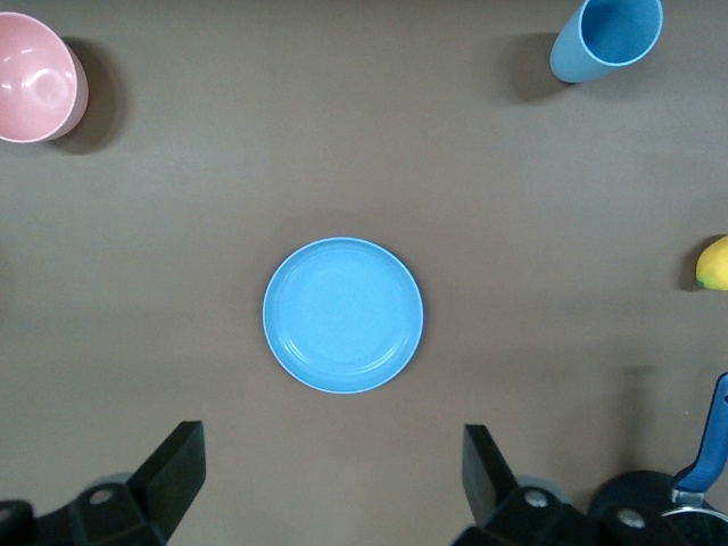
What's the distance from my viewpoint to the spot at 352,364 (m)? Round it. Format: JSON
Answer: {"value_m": 0.57}
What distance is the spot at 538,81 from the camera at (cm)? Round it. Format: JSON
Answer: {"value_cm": 52}
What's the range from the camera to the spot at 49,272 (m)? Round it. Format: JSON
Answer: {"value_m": 0.57}
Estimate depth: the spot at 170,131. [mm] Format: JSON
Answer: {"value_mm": 542}
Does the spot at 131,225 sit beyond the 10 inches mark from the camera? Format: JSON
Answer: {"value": true}
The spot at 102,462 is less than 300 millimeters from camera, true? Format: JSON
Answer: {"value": false}
